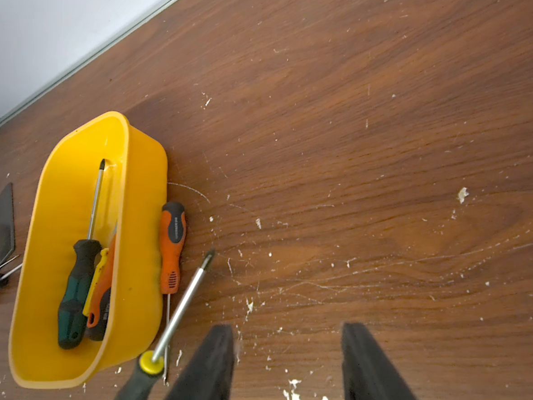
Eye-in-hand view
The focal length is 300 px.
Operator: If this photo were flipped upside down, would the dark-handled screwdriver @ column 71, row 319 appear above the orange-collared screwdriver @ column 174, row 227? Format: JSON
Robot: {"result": "yes"}
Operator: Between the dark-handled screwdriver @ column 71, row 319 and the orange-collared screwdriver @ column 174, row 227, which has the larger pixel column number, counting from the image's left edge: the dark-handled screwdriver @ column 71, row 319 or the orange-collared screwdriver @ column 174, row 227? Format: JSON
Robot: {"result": "the orange-collared screwdriver"}
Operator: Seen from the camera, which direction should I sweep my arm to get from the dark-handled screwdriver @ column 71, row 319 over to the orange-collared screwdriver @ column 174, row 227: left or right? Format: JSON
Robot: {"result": "right"}
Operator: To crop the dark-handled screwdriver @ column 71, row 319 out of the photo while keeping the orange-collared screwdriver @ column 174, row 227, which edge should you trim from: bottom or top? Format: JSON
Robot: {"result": "bottom"}
